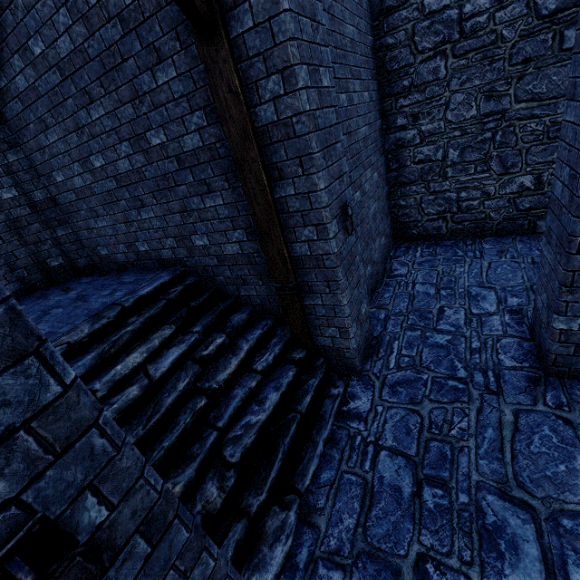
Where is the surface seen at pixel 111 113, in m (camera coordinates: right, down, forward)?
(-2.49, -2.46, 4.05)

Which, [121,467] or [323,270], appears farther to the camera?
[323,270]

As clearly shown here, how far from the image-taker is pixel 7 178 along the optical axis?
5633mm

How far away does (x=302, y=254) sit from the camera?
3666mm

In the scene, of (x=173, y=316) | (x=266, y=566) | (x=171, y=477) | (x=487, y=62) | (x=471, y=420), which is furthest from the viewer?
(x=487, y=62)

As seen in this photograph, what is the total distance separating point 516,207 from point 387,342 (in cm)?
480

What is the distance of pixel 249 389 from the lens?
381 cm

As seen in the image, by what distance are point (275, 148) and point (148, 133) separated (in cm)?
208

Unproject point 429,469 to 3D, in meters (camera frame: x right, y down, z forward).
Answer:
(1.48, 1.91, 3.08)

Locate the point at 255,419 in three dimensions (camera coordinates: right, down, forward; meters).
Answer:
(-0.42, 1.56, 3.50)

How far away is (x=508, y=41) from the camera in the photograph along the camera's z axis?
5367mm

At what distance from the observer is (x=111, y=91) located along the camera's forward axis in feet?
12.6

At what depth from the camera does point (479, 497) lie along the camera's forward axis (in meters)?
2.77

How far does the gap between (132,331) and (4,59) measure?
460cm

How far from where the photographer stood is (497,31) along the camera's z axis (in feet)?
17.6

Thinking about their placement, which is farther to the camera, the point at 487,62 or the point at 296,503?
the point at 487,62

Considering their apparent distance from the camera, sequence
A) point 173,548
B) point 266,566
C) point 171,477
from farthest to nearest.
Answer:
point 171,477 > point 266,566 > point 173,548

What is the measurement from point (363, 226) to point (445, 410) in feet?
11.1

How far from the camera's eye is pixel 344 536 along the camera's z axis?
9.09ft

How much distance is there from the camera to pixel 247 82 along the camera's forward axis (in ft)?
9.42

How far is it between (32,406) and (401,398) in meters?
3.92

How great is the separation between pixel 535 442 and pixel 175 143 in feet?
18.0

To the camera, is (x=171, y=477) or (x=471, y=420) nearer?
(x=171, y=477)
